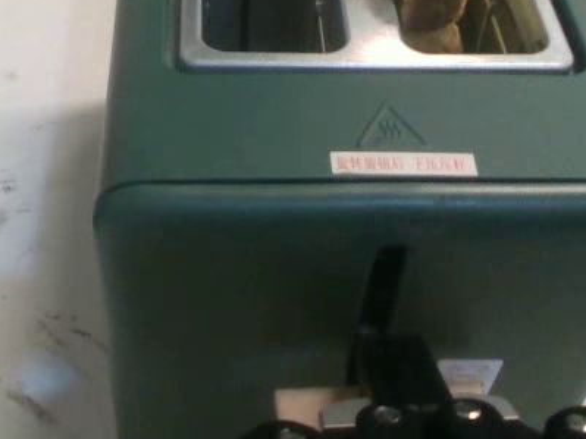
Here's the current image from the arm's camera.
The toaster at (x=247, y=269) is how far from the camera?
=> 0.191 m.
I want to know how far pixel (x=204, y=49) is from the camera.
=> 0.206 m.
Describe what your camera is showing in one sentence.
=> A dark green toaster with a metal-rimmed top stands on a scuffed white surface, with something brown in its right slot and black gripper parts at the bottom edge.
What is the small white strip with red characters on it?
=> A label sticker
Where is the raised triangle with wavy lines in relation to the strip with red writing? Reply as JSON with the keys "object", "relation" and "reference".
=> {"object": "triangle with wavy lines", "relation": "above", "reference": "strip with red writing"}
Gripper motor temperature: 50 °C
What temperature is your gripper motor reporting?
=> 50 °C
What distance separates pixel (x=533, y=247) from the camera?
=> 0.193 m.
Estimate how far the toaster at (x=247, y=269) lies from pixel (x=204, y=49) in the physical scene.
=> 0.054 m.
